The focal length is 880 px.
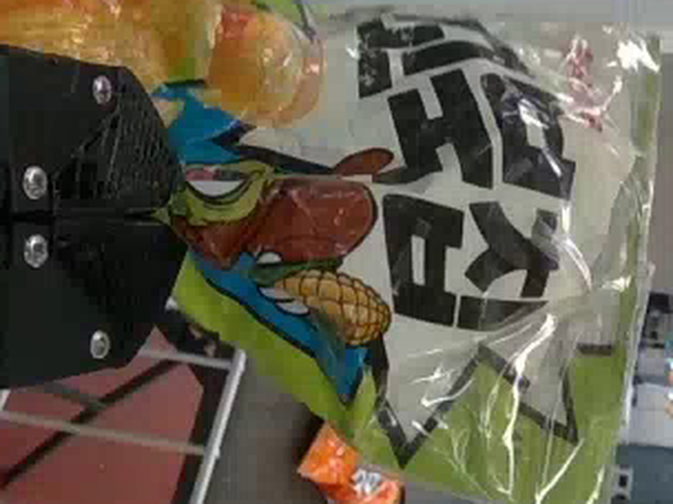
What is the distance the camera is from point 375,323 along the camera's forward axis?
6.58 inches

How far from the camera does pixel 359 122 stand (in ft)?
0.601

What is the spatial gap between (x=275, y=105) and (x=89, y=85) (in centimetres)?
5.0

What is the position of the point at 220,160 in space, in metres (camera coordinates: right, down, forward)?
(-0.023, -0.019, 0.184)

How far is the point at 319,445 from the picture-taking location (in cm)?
99.9

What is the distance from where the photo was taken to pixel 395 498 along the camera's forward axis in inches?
44.96

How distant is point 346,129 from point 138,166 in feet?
0.148

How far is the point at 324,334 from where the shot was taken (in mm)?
168

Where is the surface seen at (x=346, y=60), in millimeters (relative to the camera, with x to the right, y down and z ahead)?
(2, -42, 190)

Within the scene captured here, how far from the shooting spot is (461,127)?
0.596 ft

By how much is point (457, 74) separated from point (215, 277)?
0.066 metres

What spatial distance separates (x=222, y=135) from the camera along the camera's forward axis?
7.39 inches

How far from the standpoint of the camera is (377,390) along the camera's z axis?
0.541 ft

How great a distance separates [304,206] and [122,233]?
36 millimetres

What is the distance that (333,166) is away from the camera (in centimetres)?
18.0

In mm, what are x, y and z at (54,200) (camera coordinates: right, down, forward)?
(-43, -8, 142)
